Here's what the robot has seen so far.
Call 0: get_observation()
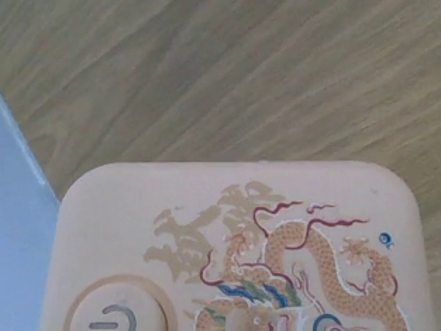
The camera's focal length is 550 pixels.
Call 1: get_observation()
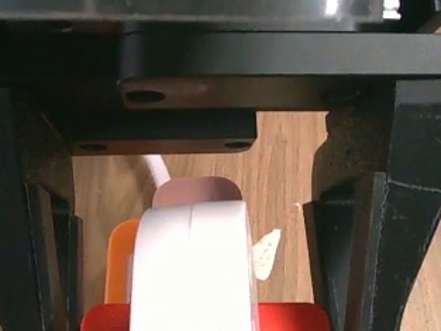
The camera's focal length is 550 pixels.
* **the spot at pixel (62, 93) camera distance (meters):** 0.116
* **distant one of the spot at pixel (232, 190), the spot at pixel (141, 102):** spot at pixel (232, 190)
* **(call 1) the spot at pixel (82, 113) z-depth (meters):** 0.134
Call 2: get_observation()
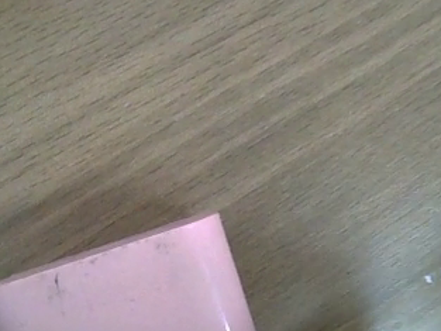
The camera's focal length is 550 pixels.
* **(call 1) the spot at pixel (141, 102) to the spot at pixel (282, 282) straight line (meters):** 0.142
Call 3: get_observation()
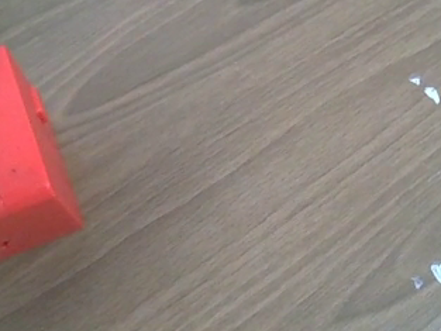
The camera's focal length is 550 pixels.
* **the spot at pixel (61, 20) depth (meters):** 0.262
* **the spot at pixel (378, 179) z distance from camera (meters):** 0.246
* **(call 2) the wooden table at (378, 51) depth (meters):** 0.127
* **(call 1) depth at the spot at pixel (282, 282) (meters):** 0.233
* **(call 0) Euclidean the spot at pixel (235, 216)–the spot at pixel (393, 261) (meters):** 0.023
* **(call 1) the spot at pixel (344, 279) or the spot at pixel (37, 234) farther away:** spot at pixel (344, 279)
